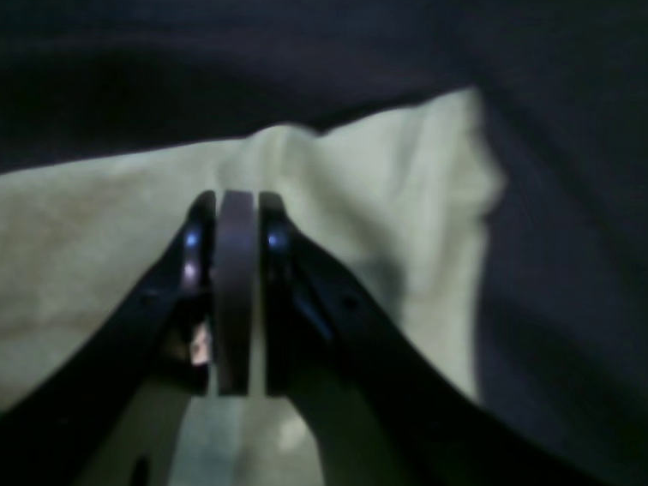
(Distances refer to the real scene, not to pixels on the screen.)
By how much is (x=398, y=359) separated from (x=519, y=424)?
11.1 centimetres

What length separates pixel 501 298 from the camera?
15.7cm

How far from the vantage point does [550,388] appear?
0.526 feet

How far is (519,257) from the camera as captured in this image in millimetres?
156

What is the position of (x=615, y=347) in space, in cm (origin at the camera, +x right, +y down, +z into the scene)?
(9.0, 3.3, 16.2)

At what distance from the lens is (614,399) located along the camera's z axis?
16.3 cm

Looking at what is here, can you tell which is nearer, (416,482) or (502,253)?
(416,482)

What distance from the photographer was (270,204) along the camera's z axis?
0.344 ft

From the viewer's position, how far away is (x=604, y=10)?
6.12 inches

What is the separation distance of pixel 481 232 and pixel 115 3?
130mm

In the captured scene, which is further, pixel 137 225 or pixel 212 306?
pixel 137 225

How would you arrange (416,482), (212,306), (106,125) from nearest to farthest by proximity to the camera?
(416,482) → (212,306) → (106,125)

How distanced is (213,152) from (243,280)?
65mm

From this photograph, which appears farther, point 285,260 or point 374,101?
point 374,101

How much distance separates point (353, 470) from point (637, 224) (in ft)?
0.44

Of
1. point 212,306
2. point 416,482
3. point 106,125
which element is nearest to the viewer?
point 416,482

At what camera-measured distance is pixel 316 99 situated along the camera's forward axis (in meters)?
0.14

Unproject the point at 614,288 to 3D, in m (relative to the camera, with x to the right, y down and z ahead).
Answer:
(0.088, 0.014, 0.161)

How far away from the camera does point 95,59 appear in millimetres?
134

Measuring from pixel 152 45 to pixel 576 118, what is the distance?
0.423 ft

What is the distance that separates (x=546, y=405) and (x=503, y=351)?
2.3cm

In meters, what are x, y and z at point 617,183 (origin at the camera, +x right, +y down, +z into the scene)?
(0.087, -0.018, 0.159)

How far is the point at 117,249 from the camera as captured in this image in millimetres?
138
